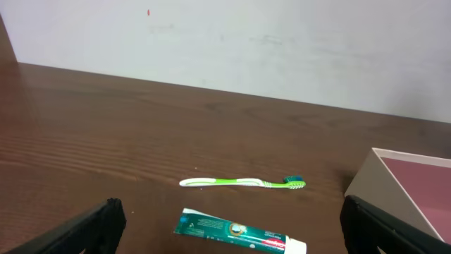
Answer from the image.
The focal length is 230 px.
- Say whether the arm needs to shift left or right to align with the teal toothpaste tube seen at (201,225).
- Left.
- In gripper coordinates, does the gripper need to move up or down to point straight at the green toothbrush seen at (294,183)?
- Down.
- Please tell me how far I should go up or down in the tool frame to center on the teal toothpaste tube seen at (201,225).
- Down by 14.2 cm.
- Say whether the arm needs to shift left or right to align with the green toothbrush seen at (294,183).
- Right.
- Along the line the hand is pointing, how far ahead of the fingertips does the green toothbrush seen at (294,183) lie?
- About 20.6 cm.
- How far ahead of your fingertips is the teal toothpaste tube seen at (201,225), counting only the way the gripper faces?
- About 11.3 cm.
